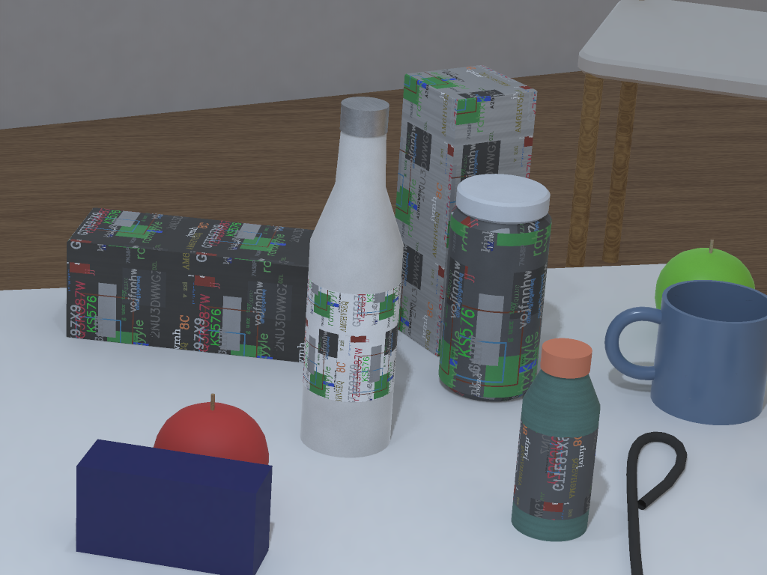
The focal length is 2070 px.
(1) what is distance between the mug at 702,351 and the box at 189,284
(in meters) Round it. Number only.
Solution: 0.4
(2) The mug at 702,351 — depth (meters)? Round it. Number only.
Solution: 1.4
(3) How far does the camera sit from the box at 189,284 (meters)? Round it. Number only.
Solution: 1.5
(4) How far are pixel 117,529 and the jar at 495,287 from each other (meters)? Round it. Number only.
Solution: 0.3
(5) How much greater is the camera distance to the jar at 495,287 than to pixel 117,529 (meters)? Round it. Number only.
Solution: 0.2
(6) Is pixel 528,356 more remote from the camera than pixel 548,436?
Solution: yes
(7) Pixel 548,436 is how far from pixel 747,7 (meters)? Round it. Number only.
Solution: 3.7
